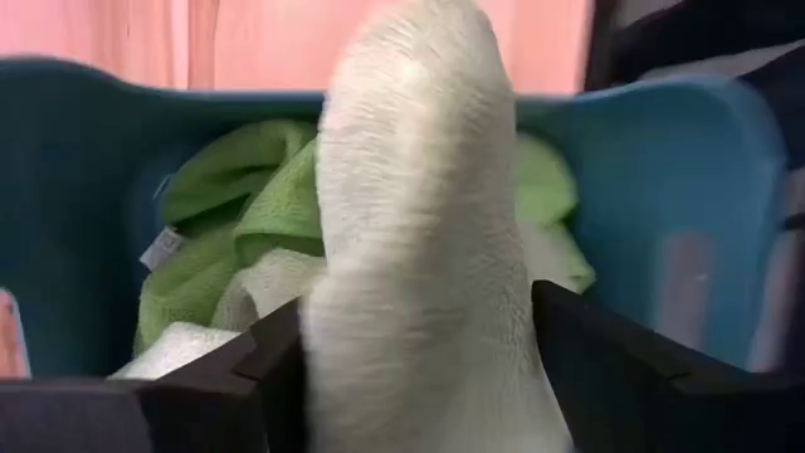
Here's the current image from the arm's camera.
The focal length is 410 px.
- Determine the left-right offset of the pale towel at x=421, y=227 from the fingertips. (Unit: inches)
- left: 0.3 inches
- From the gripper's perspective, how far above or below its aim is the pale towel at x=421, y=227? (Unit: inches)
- up: 1.2 inches
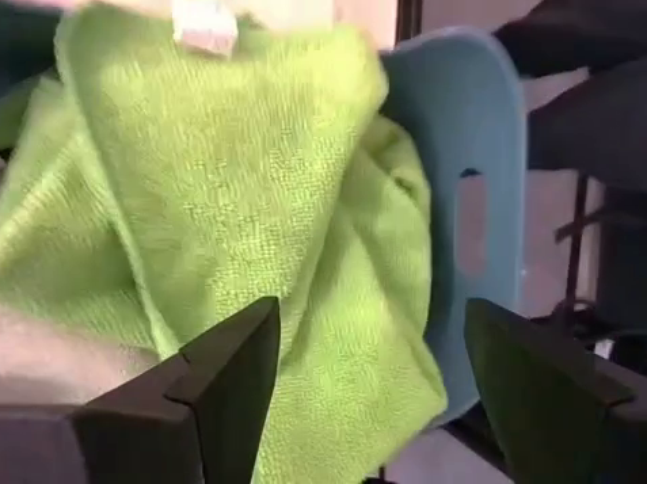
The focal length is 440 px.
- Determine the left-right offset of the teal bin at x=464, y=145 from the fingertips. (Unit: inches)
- right: 2.3 inches
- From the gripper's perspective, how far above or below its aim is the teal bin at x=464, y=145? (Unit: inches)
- up: 0.9 inches
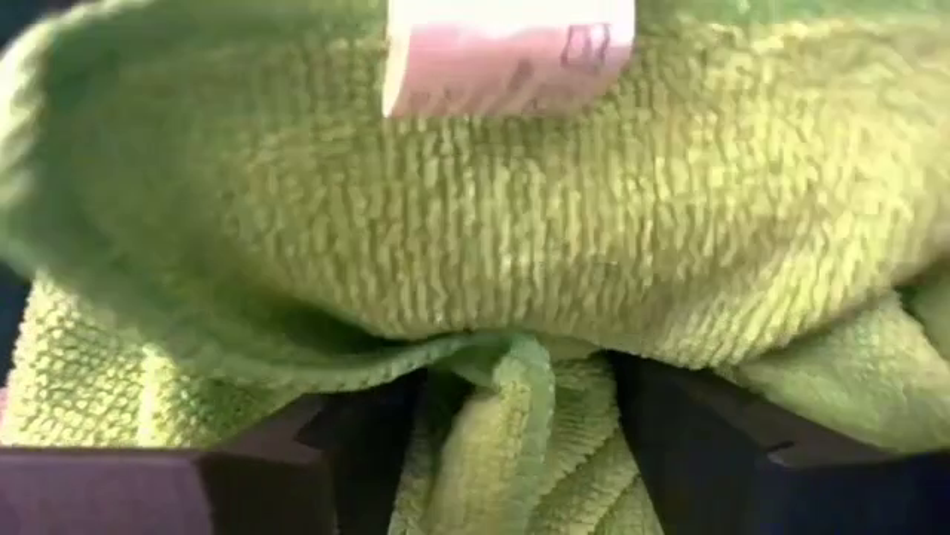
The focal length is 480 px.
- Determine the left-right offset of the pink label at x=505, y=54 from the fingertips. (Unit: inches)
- left: 0.3 inches
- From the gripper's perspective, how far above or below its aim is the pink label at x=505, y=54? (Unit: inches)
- up: 2.4 inches
